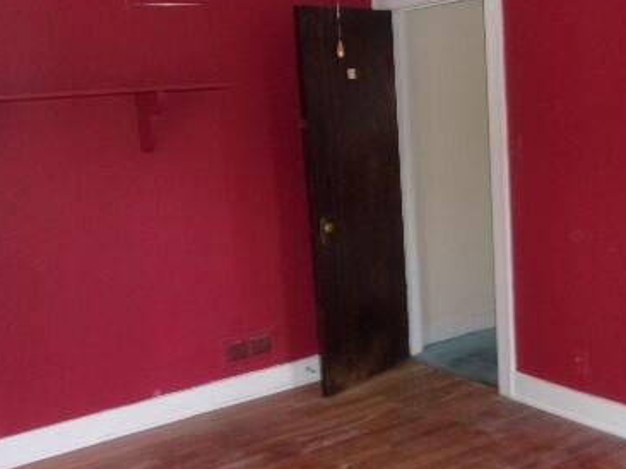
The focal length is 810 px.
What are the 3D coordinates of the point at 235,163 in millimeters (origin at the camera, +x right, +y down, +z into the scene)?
(-393, -360, 4099)

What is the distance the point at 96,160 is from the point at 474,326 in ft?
8.63

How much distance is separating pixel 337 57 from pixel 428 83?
0.81 meters

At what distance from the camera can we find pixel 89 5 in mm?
3648

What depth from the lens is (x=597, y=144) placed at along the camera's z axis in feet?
11.2

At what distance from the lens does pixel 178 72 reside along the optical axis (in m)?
3.89

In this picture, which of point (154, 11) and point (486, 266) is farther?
point (486, 266)

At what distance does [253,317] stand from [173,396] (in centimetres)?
57

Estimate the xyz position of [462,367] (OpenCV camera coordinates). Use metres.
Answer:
(0.84, 0.74, 4.47)

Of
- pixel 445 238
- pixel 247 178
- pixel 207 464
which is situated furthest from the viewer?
pixel 445 238

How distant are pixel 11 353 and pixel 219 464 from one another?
1.03 meters

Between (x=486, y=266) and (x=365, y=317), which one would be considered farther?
(x=486, y=266)

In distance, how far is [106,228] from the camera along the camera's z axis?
12.3 feet

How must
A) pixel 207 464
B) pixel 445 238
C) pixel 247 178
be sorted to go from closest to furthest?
pixel 207 464, pixel 247 178, pixel 445 238

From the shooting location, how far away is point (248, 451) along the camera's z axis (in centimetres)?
361

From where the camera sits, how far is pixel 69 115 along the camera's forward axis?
11.9 ft

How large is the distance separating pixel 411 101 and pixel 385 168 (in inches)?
17.5

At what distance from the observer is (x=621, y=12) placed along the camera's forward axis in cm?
322

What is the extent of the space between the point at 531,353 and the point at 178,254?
1789mm

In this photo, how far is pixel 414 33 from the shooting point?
180 inches

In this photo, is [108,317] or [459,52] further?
[459,52]

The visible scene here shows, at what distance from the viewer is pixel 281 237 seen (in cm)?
429

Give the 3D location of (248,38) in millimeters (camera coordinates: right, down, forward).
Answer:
(-323, -992, 4088)
